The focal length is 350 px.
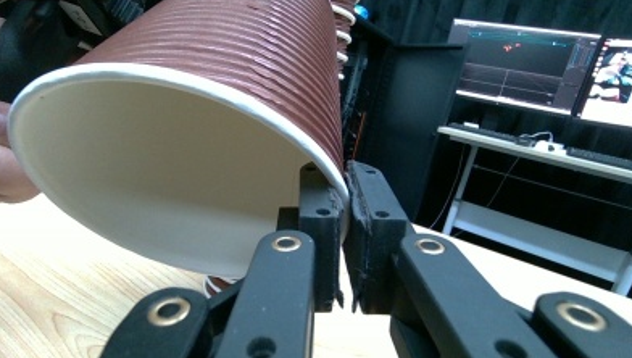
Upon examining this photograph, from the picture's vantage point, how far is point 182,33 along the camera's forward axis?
89mm

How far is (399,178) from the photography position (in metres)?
1.76

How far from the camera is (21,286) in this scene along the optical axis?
0.877ft

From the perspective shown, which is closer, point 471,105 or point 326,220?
point 326,220

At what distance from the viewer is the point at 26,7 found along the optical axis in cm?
15.4

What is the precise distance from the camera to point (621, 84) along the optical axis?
1478 mm

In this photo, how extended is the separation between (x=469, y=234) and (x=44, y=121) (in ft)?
6.96

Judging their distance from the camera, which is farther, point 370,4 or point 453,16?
point 370,4

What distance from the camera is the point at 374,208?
0.08 m

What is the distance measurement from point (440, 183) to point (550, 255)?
60.0 cm

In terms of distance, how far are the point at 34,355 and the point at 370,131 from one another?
1.85 m

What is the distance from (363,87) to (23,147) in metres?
2.05

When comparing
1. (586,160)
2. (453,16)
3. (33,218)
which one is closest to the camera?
(33,218)

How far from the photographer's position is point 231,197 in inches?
6.81

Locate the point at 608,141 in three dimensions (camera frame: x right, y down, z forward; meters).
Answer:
(1.356, -0.176, 1.641)

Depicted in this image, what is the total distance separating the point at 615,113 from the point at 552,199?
449 mm

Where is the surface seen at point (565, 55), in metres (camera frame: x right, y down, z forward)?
(1.110, -0.550, 1.573)

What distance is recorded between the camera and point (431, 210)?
195.9cm

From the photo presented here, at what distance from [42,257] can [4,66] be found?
221 mm

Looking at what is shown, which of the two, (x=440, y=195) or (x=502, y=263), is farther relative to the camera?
(x=440, y=195)

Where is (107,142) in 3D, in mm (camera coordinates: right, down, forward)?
(-80, -14, 131)

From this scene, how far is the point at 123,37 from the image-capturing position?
0.292ft

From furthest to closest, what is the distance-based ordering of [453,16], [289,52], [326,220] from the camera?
[453,16]
[289,52]
[326,220]
